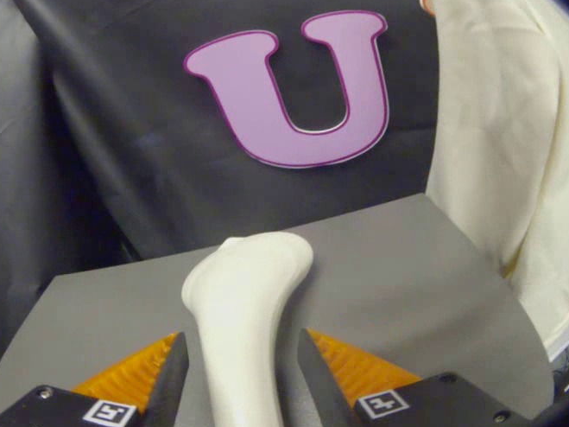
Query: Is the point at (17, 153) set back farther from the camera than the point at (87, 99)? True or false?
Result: false
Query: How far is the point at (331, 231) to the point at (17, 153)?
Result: ~439 millimetres
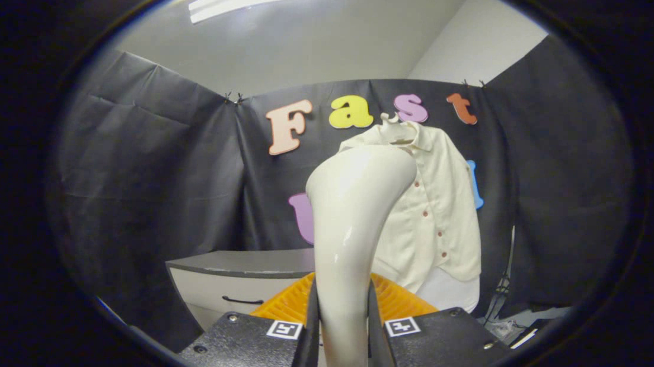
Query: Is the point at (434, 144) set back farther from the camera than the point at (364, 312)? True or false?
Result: true
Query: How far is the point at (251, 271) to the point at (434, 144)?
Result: ~639 millimetres
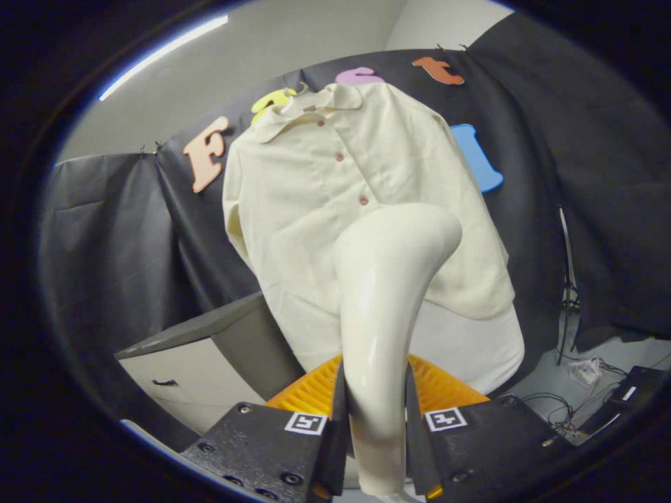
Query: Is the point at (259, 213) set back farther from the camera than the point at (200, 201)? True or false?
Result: false
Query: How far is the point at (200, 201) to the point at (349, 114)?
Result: ~686 millimetres
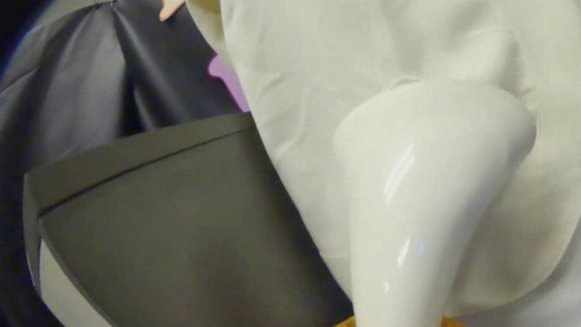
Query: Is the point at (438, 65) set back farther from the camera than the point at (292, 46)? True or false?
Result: false
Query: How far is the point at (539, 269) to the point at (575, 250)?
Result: ~38 millimetres
